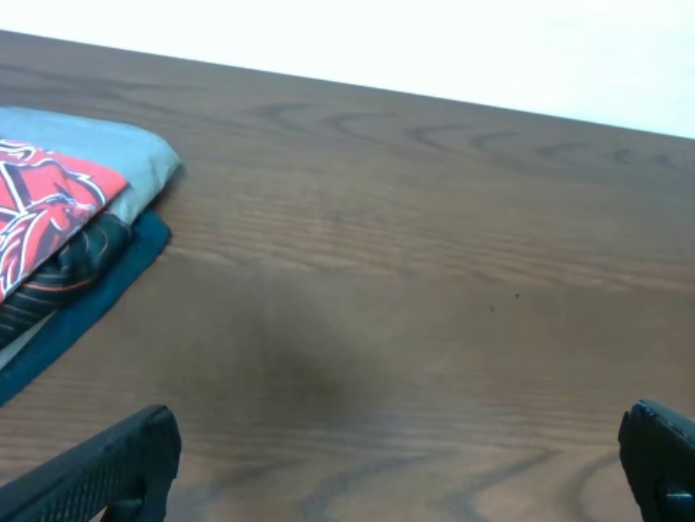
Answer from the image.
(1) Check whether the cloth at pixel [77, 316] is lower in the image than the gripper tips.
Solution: No
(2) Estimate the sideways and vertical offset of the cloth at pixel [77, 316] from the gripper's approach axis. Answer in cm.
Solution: Left 25.2 cm; down 12.6 cm
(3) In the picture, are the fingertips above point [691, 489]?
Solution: Yes
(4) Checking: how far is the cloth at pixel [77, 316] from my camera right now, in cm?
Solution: 36.3 cm
